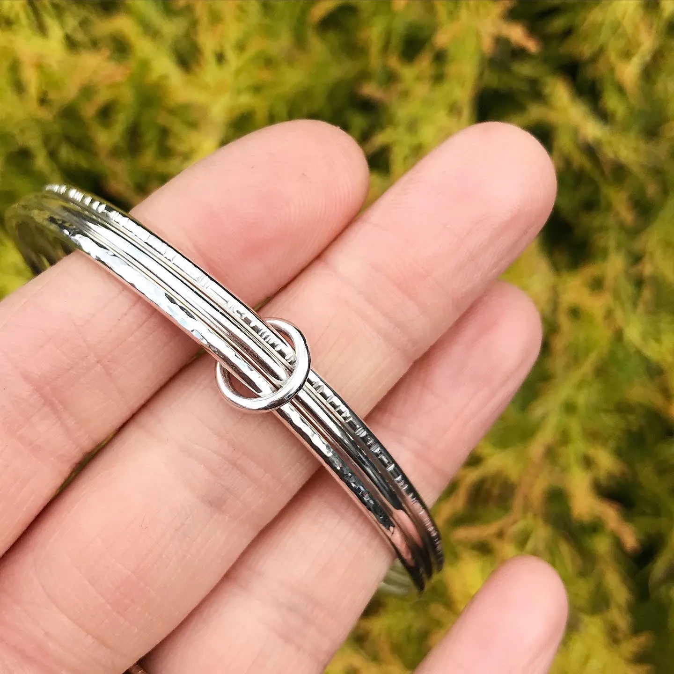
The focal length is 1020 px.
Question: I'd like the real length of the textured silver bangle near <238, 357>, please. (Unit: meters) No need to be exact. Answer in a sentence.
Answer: My estimate is 0.06 m.

